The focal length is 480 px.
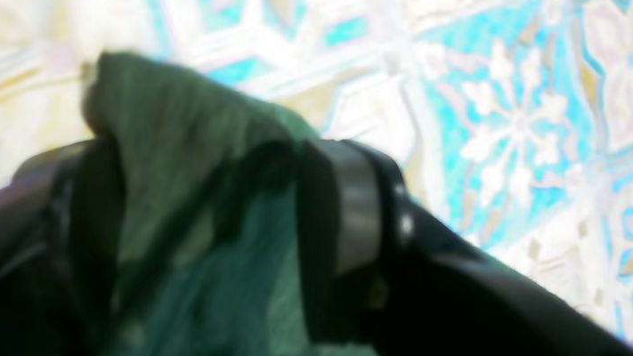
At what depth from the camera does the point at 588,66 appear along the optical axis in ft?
0.761

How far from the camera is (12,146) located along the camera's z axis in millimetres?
101

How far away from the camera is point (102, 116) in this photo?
0.111m

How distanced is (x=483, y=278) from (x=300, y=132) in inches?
3.28

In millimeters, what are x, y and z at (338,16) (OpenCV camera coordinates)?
(6, -50, 155)

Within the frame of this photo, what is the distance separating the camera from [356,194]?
0.086 meters

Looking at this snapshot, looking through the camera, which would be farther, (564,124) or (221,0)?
(564,124)

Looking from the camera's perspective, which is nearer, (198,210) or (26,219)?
(26,219)

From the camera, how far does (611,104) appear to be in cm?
24.3

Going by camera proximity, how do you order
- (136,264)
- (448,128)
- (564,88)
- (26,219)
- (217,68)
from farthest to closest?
(564,88) → (448,128) → (217,68) → (136,264) → (26,219)

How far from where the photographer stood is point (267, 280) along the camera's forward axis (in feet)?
0.427

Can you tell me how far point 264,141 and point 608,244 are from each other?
0.192 metres

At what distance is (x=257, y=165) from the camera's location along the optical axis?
126 millimetres

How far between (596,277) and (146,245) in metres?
0.213

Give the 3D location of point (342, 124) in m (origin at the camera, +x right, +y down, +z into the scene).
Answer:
(0.007, -0.017, 0.157)

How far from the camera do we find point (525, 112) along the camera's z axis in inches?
8.20

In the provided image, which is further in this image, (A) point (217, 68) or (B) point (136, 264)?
(A) point (217, 68)

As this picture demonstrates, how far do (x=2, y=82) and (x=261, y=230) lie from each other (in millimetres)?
72

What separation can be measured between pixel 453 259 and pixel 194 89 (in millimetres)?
74

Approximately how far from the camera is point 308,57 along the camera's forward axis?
149mm

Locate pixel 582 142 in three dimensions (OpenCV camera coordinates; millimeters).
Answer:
(111, -14, 232)

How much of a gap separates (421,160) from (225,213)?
82 millimetres

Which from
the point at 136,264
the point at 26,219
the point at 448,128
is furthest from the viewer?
the point at 448,128
